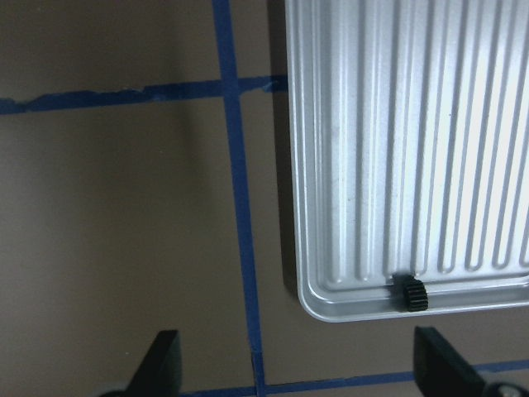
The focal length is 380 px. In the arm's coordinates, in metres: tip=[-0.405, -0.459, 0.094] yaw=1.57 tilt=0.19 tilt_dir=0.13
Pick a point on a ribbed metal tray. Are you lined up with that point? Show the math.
Ribbed metal tray: pixel (397, 149)
Going straight down, the gripper lands at: (279, 237)
Offset right in the picture ~ 0.074 m
Offset up in the picture ~ 0.058 m
Picture right, in the arm's axes = (cos(yaw), sin(yaw)) = (cos(1.57), sin(1.57)) = (0.001, 1.000)
Picture up, in the arm's axes = (-sin(yaw), cos(yaw)) = (-1.000, 0.001)
Move = offset right * picture right + offset up * picture up = 0.074 * (0.001, 1.000) + 0.058 * (-1.000, 0.001) = (-0.058, 0.074) m
New position = tip + move = (-0.405, -0.459) + (-0.058, 0.074) = (-0.463, -0.385) m
Distance to move = sqrt((-0.058)**2 + 0.074**2) = 0.094 m
Lined up (within 0.02 m)? 0.094 >= 0.02, so no
